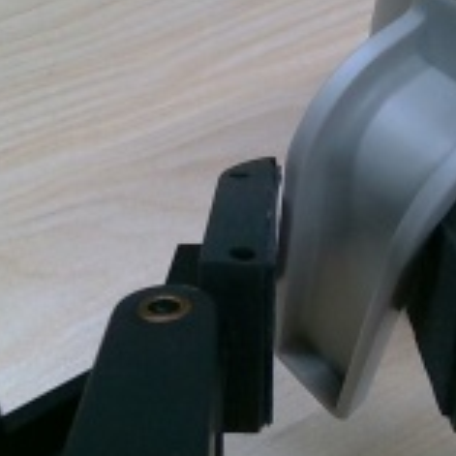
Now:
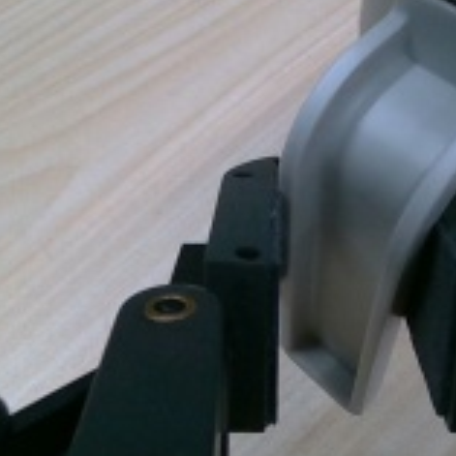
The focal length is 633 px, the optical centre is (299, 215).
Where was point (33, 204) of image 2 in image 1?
hidden
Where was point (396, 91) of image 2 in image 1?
moved
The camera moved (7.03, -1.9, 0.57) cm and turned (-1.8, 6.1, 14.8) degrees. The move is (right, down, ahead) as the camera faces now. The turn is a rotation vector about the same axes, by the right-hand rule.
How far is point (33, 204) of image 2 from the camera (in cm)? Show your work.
Same point in image 1: hidden, so can't triangulate
Depth by eye: about 18.4 cm
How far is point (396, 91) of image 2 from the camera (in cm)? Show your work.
Same point in image 1: it moved, so can't triangulate
Depth by eye: about 9.1 cm
